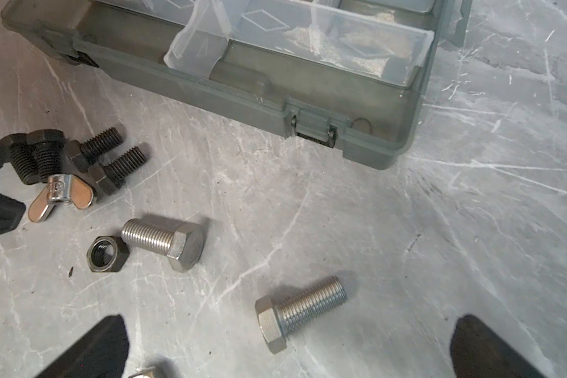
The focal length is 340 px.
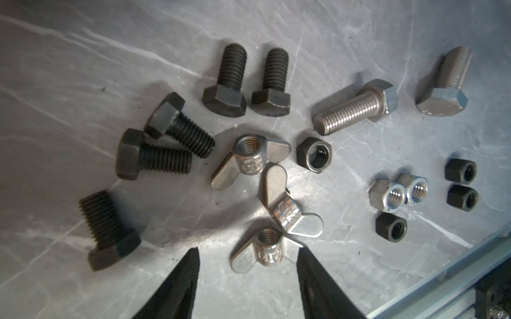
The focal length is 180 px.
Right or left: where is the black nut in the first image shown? Left
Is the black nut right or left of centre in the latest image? Right
